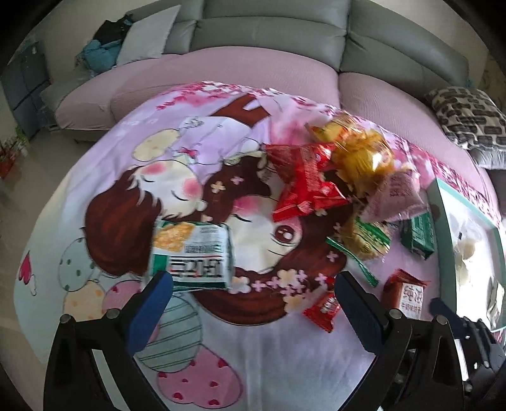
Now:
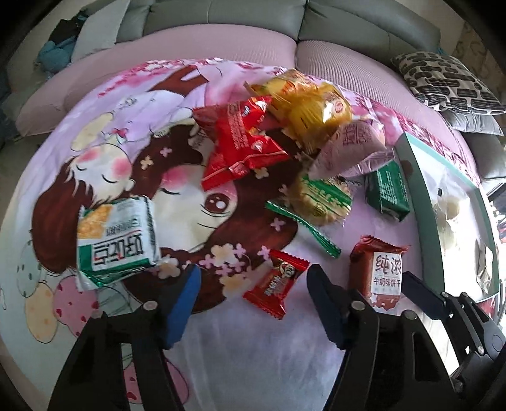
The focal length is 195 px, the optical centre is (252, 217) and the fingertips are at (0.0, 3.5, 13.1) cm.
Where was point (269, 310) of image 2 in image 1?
[322, 325]
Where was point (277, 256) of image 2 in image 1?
[332, 282]
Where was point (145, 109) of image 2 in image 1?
[212, 133]
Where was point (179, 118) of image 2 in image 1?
[248, 149]
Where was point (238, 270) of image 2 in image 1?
[299, 292]
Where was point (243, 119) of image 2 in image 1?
[316, 166]
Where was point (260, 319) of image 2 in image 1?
[312, 332]
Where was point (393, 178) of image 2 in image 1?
[423, 222]
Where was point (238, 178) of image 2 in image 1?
[305, 215]
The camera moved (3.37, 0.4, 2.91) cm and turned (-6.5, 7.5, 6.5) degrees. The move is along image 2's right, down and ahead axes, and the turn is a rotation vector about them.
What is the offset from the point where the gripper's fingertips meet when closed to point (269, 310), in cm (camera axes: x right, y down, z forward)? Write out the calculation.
In image 1: (322, 325)
Lens distortion: too large to triangulate
Depth by eye ≈ 11.2 cm
Right of the camera ≈ 1.1 cm
Down from the camera ≈ 5.9 cm
From the fingertips = (right, down, depth) − fingertips = (1.1, 5.9, 11.2) − (0.0, 3.5, 13.1) = (1.1, 2.4, -1.9) cm
Is that point where the fingertips would close? maybe
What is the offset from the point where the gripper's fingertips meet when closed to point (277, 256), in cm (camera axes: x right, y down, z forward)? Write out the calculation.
In image 1: (332, 282)
Lens distortion: too large to triangulate
Depth by eye ≈ 12.3 cm
Right of the camera = (x − centre x) × depth ÷ focal length = (277 − 252) × 12.3 ÷ 195 = 1.6 cm
Down from the camera = (y − centre y) × depth ÷ focal length = (256 − 217) × 12.3 ÷ 195 = 2.5 cm
From the fingertips = (right, down, depth) − fingertips = (1.6, 2.5, 12.3) − (0.0, 3.5, 13.1) = (1.6, -1.0, -0.8) cm
Is that point where the fingertips would close? maybe
